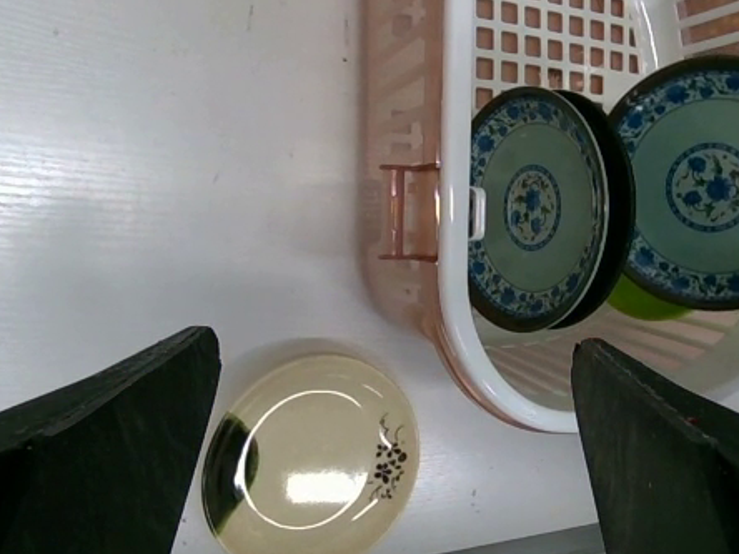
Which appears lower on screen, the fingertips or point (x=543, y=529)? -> Point (x=543, y=529).
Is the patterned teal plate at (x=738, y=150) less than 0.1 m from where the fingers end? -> No.
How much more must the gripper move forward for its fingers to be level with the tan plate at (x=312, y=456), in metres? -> ~0.104 m.
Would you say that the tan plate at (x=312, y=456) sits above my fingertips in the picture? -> No.
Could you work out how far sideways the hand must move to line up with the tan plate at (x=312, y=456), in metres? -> Left 0.067 m.
